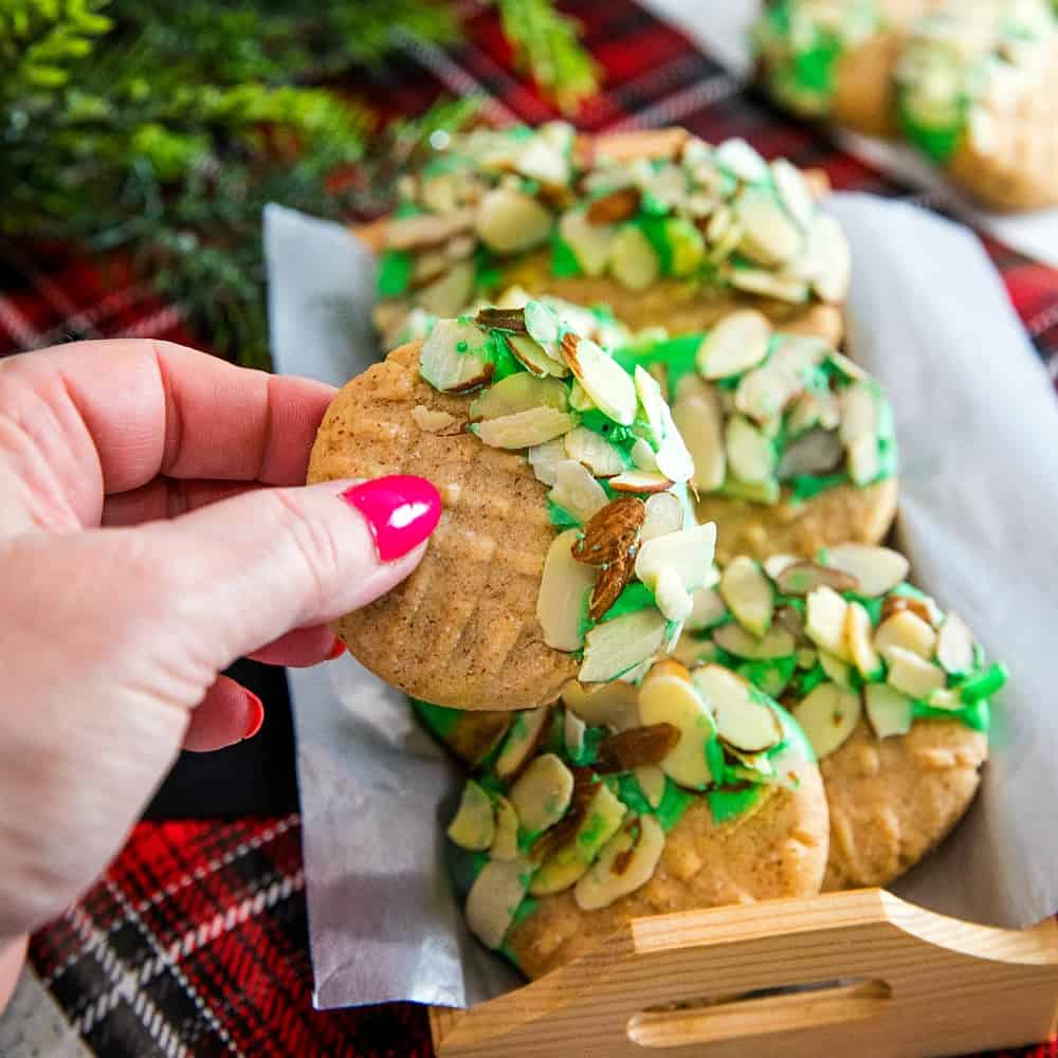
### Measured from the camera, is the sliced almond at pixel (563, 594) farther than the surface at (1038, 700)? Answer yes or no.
No

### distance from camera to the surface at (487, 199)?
It's 44.7 centimetres away.

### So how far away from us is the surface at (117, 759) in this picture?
Its depth is about 27.2 centimetres.

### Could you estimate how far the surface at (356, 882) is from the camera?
Estimated at 36.1 centimetres.

